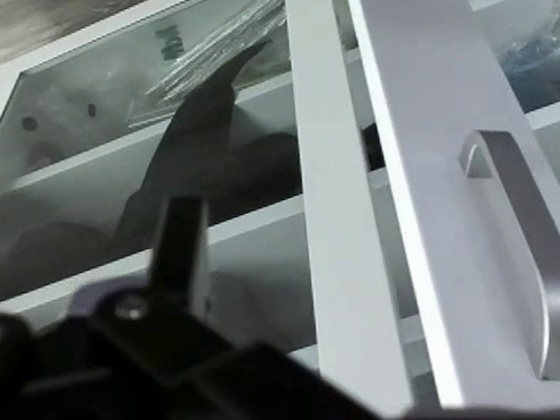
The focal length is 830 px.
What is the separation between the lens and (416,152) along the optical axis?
350 millimetres

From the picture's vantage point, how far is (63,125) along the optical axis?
141.4 centimetres

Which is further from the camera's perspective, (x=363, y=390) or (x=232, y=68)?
(x=232, y=68)

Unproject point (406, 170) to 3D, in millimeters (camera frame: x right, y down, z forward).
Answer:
(52, -17, 341)

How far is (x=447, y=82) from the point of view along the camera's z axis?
393mm

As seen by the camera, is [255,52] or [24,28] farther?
[24,28]

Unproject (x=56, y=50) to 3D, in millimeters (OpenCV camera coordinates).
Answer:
(-373, -266, 1363)

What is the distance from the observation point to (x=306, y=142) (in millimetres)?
840

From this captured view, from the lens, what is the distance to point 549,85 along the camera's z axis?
3.086 feet

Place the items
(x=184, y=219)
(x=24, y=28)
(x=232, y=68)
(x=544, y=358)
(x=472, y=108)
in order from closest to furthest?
(x=184, y=219)
(x=544, y=358)
(x=472, y=108)
(x=232, y=68)
(x=24, y=28)

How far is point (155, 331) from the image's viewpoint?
11.2 cm

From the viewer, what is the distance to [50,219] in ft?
3.802

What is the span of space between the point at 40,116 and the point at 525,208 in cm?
120.4

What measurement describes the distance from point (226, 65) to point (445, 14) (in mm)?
742

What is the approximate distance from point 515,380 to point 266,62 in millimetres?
905

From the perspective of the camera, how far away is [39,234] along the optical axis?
1136 millimetres

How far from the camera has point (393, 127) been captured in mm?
364

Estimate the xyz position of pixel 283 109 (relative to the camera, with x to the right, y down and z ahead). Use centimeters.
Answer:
(0.4, -13.2, 107.7)

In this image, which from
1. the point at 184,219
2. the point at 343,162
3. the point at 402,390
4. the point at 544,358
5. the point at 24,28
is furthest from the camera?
the point at 24,28

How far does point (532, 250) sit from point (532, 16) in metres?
0.799

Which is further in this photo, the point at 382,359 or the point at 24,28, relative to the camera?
the point at 24,28

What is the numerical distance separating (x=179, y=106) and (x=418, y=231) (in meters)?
0.848

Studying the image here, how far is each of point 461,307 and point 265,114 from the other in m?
0.826
